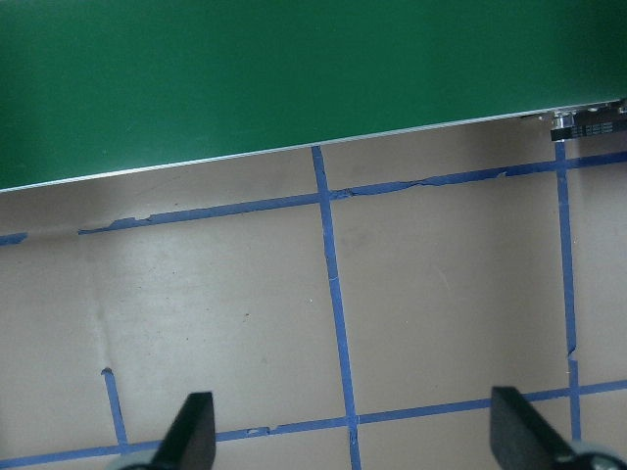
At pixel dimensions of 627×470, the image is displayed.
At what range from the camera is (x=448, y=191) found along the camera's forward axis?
453mm

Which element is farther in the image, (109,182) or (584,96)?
(109,182)

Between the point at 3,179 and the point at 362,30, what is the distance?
1.045 feet

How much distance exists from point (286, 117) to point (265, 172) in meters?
0.090

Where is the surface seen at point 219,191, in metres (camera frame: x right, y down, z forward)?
(-0.095, -0.043, 0.452)

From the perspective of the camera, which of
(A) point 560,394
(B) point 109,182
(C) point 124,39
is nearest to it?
(C) point 124,39

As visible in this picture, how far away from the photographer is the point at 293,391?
0.479 m

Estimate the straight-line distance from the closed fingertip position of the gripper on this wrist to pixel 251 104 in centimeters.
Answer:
27.3

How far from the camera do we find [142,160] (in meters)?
0.373

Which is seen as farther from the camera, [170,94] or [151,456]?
[151,456]

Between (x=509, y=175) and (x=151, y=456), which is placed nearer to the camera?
(x=509, y=175)

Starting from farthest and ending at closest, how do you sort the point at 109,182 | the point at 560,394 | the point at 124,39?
the point at 560,394
the point at 109,182
the point at 124,39

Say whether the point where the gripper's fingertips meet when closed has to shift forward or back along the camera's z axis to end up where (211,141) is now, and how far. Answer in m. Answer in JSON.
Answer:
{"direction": "forward", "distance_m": 0.212}

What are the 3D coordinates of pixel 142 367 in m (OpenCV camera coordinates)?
(-0.180, 0.138, 0.474)

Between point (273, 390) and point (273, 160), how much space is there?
239 mm

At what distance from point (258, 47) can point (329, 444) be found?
39.8cm

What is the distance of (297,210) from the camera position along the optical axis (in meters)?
0.455

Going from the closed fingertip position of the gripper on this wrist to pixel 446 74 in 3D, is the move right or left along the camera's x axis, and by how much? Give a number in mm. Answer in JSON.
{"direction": "right", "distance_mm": 94}

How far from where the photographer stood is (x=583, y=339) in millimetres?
474

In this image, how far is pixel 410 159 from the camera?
44.9cm

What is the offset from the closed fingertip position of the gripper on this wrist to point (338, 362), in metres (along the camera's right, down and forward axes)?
(0.012, 0.076, 0.316)

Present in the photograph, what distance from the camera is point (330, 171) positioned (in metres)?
0.450

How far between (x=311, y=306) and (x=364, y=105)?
0.686 ft

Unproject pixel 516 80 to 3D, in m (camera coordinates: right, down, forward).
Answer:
(0.163, -0.125, 0.369)

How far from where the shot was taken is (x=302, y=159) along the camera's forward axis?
448 millimetres

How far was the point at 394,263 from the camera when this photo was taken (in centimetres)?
46.2

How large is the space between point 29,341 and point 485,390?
478mm
